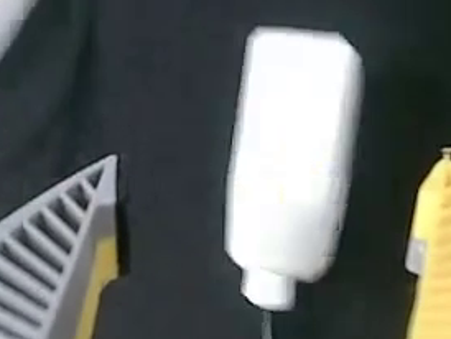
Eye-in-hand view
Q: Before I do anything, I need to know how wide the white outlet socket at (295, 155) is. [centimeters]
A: roughly 2.8 cm
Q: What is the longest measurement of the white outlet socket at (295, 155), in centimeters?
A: roughly 6.4 cm
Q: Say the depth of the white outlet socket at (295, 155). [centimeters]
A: roughly 16.7 cm
